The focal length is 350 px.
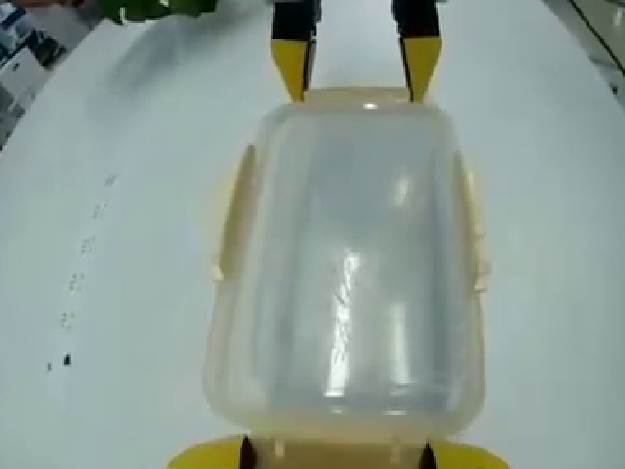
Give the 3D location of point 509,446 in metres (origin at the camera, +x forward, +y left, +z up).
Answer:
(0.163, -0.123, -0.130)

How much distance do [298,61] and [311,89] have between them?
0.022m

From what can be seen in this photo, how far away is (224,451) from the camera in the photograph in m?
0.088

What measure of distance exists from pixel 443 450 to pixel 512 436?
132mm

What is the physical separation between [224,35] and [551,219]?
51.4 centimetres

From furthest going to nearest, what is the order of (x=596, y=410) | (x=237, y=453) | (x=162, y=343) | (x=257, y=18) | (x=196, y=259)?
(x=257, y=18) → (x=196, y=259) → (x=162, y=343) → (x=596, y=410) → (x=237, y=453)

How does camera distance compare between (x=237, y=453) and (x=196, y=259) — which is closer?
(x=237, y=453)

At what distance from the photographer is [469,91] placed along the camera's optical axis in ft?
1.017

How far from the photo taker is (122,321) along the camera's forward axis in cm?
26.7

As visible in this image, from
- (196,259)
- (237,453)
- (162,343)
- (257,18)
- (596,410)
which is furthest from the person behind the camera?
(257,18)

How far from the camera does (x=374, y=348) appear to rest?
0.604ft

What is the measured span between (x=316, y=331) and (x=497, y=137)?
234 mm

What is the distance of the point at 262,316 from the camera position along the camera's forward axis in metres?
0.199

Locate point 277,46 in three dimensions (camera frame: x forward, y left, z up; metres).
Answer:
(0.178, 0.021, 0.108)

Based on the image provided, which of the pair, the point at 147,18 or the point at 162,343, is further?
the point at 147,18

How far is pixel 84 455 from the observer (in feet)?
0.700

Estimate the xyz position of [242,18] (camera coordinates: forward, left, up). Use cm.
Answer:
(49.7, 12.1, 36.5)

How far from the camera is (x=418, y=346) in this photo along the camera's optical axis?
180 mm

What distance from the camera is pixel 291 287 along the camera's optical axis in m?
0.208

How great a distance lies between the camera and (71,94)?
22.47 inches

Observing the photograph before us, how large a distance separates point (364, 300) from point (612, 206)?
0.241m

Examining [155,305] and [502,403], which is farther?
[155,305]

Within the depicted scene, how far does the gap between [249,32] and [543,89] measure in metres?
0.410
